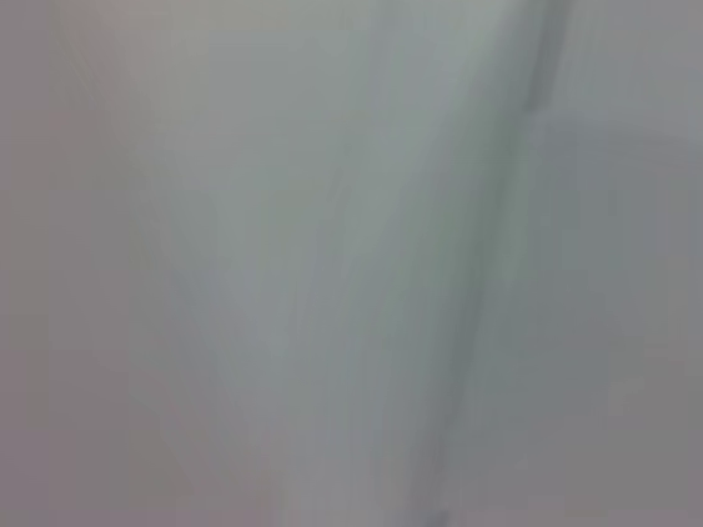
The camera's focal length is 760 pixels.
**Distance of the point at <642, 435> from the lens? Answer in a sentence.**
The z-distance from the camera to the point at <642, 435> is 78.7 centimeters.

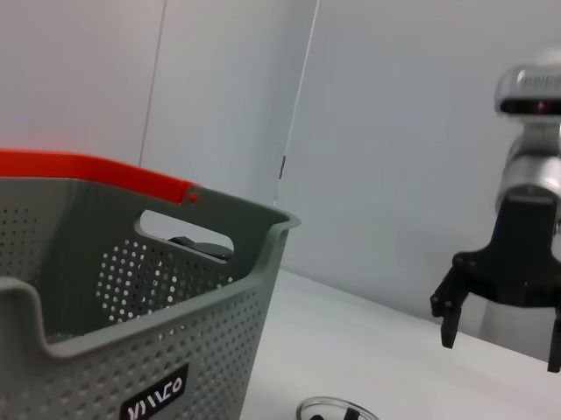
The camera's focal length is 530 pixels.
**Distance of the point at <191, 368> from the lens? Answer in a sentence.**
The z-distance from the camera to the point at <191, 368> is 33.2 centimeters.

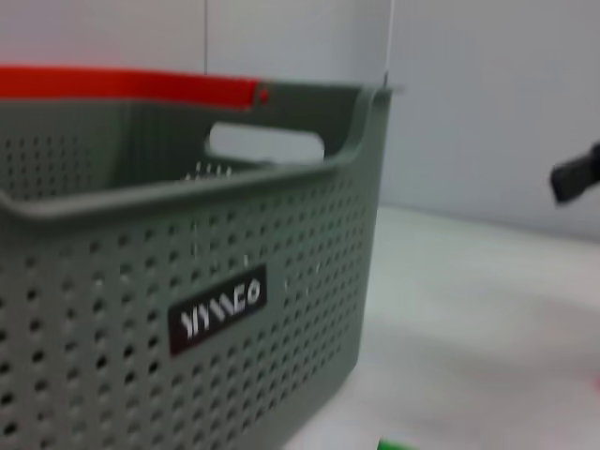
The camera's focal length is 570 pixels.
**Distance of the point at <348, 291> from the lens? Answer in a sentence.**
The z-distance from the camera to the point at <348, 291> is 33.6 centimeters.

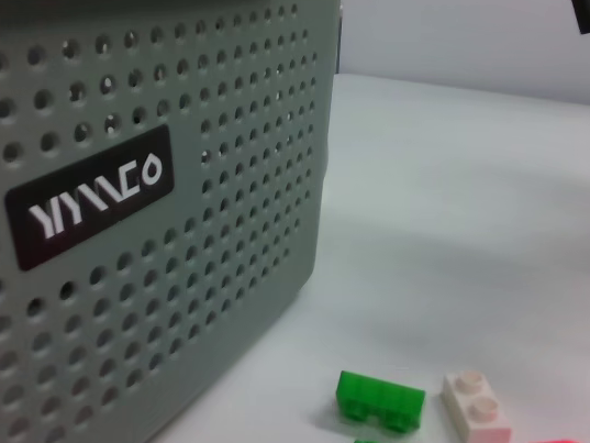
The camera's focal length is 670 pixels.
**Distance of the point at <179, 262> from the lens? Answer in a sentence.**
The z-distance from the camera to the point at <179, 262> is 21.7 centimeters.

